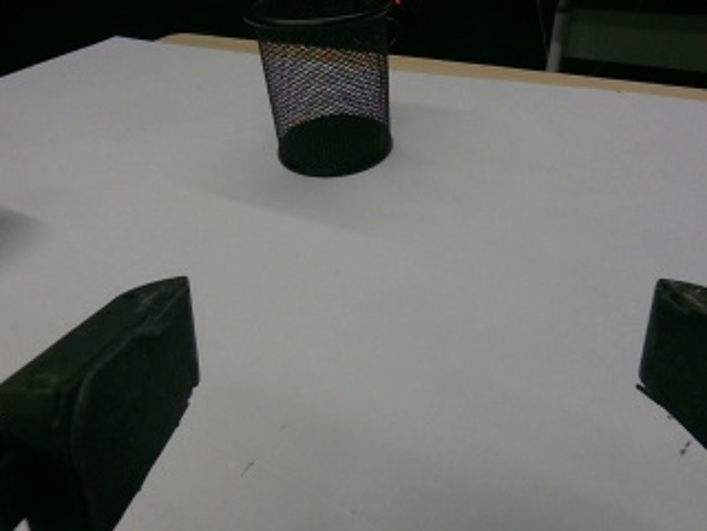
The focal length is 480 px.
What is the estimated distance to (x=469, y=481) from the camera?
0.536 ft

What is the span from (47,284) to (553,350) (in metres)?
0.258

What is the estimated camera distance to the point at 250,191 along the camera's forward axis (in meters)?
0.317

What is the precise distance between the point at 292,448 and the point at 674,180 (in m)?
0.272

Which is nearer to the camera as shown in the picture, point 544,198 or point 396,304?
point 396,304

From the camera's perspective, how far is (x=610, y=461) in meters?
0.163

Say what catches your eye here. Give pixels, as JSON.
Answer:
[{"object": "mesh cup", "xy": [334, 94]}]

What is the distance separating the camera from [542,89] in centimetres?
39.7

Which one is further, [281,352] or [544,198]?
[544,198]

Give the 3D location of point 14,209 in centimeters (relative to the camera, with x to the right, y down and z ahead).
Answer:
(-22.4, -3.7, 32.5)

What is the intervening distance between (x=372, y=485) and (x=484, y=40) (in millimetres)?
1906

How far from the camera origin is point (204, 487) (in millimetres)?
171

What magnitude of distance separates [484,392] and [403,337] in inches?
1.70

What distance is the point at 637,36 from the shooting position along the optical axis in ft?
4.655

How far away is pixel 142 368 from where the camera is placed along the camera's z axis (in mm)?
69

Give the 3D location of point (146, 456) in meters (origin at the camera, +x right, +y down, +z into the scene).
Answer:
(-0.030, 0.028, 0.071)

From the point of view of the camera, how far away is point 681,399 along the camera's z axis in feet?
0.258

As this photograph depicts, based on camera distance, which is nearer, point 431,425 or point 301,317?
point 431,425
